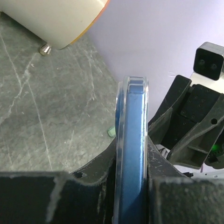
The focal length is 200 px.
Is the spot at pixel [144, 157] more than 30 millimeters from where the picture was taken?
yes
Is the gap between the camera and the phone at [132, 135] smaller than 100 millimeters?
yes
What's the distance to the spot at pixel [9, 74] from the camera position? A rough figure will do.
about 460 millimeters
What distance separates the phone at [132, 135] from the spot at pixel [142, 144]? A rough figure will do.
about 5 millimeters
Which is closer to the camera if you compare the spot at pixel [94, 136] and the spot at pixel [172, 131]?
the spot at pixel [172, 131]
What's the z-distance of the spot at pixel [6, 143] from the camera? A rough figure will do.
about 385 millimeters
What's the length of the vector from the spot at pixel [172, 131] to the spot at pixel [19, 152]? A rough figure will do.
about 283 millimeters
